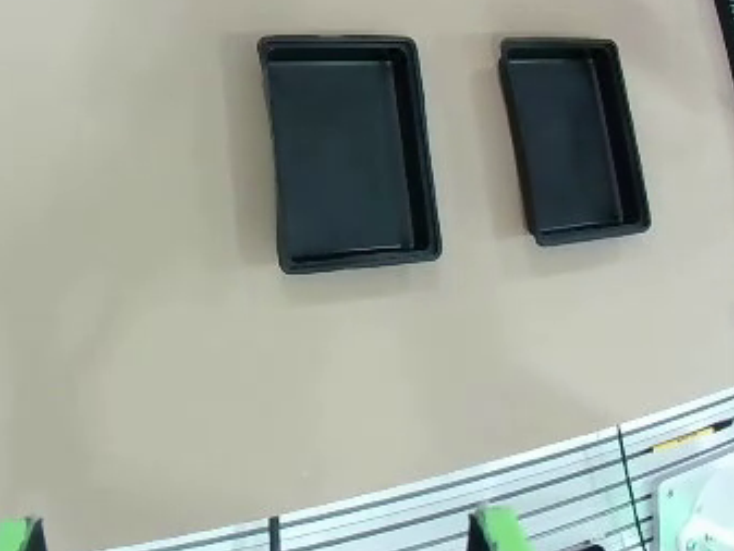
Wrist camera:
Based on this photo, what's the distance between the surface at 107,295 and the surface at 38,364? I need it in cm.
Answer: 7.6 centimetres.
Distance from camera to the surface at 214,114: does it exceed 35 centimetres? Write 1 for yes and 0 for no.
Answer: 1
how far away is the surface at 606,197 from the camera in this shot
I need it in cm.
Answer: 74.8 centimetres.
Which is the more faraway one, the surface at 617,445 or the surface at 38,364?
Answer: The surface at 617,445.
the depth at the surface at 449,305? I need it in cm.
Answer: 68.1 centimetres.
